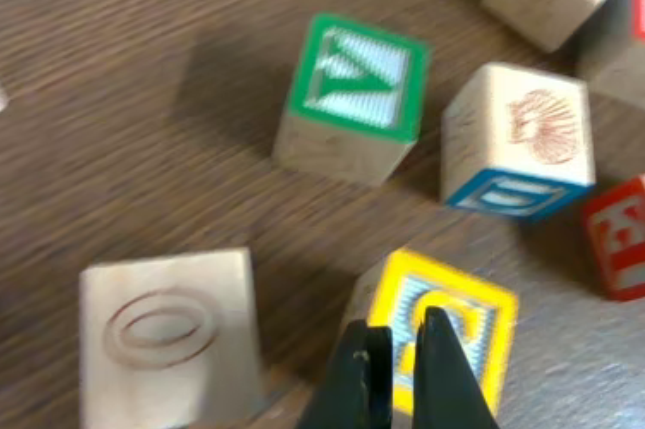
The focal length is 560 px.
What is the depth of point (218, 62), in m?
0.161
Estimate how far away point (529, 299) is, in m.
0.157
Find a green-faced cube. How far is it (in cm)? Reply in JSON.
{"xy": [349, 132], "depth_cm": 13.1}
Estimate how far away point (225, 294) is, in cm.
10.8
